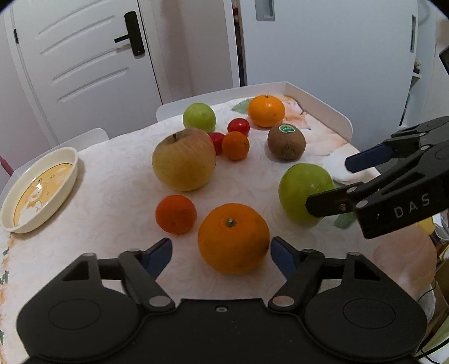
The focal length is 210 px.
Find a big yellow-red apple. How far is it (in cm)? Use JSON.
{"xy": [184, 159], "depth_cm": 20.2}
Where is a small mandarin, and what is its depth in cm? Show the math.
Location: (175, 214)
Endpoints: (157, 206), (195, 222)
Apparent size = √((195 − 157)² + (222 − 206)²) = 41 px
Real size ≈ 3.9 cm
Depth = focal length × real size ÷ apparent size = 210 × 3.9 ÷ 41 = 20.0 cm
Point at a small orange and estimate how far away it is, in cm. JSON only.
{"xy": [235, 145], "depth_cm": 25.4}
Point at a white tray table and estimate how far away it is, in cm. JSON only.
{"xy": [317, 103], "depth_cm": 31.0}
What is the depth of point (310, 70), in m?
0.448
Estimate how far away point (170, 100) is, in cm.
114.3
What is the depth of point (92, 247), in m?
0.198
